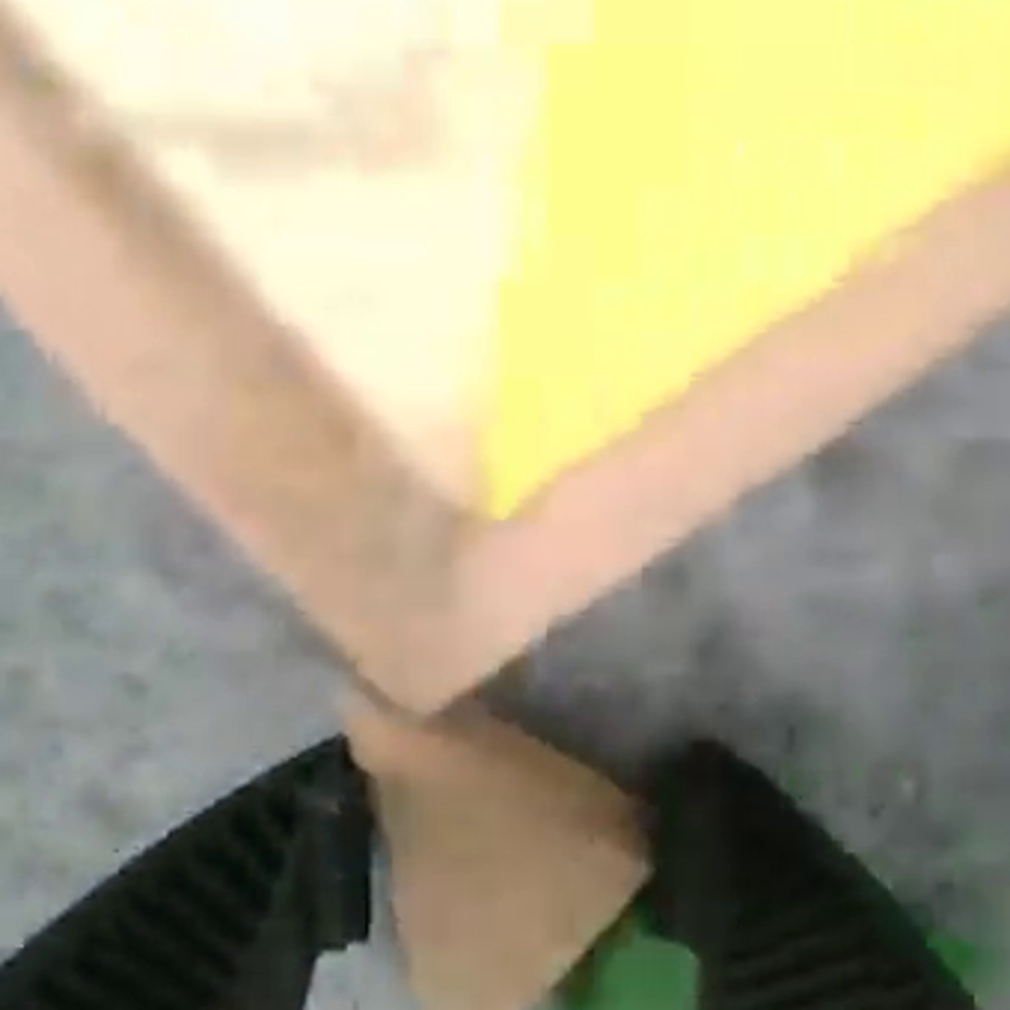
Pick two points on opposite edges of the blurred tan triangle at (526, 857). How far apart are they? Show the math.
True size ≈ 2.4 cm
Edge pixels: (388, 891), (642, 830)
Size in pixels = √((642 - 388)² + (891 - 830)²) = 261 px
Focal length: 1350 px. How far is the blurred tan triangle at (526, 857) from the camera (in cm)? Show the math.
Depth = focal length · true size / size in pixels = 1350 · 2.4 / 261 = 12.4 cm
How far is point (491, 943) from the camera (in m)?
0.124
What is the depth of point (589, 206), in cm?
9.9
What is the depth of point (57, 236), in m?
0.099
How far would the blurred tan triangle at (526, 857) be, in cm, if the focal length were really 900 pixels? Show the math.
Depth = focal length · true size / size in pixels = 900 · 2.4 / 261 = 8.3 cm
